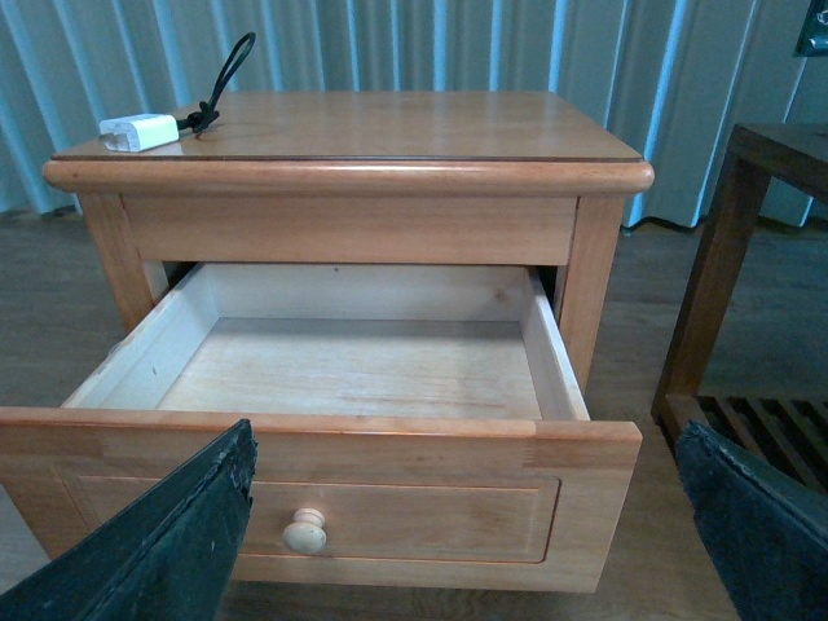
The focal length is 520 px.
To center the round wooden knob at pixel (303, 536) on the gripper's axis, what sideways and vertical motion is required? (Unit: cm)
7.2 cm to the left; 18.4 cm down
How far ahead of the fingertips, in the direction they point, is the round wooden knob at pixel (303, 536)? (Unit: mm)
about 114 mm
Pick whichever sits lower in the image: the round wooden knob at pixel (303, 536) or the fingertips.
the round wooden knob at pixel (303, 536)
